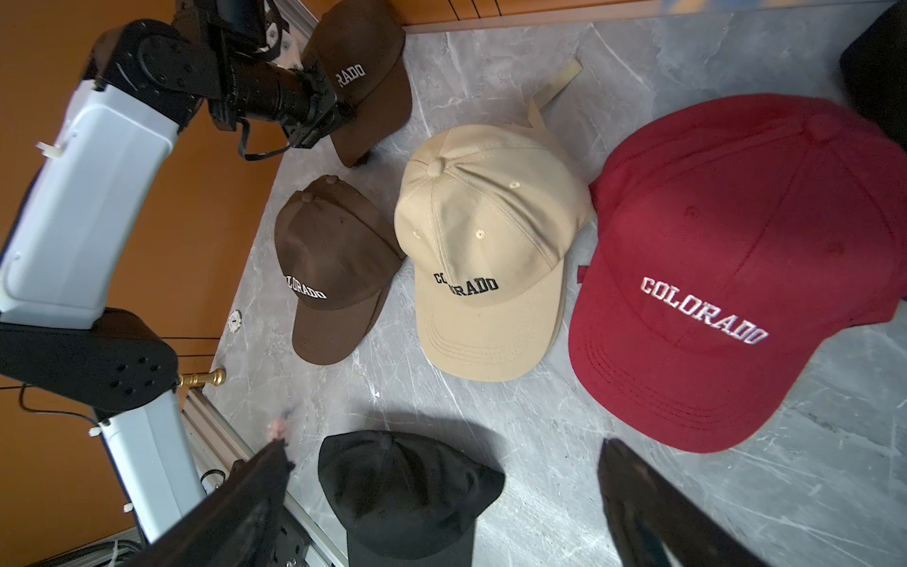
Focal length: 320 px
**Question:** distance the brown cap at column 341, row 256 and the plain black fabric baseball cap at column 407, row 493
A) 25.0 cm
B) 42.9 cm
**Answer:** A

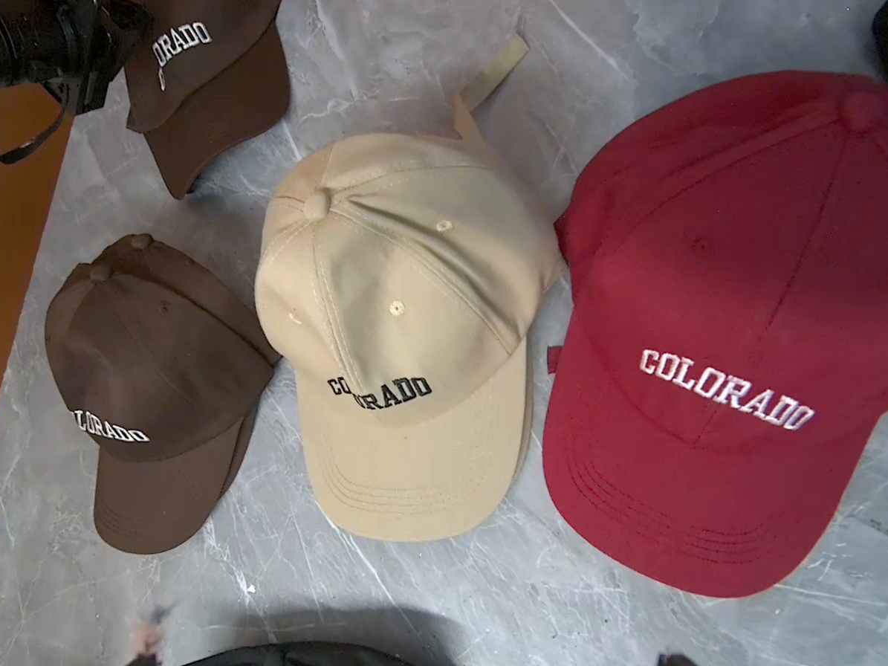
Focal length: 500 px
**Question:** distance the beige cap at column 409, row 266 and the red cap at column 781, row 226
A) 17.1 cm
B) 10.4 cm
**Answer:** A

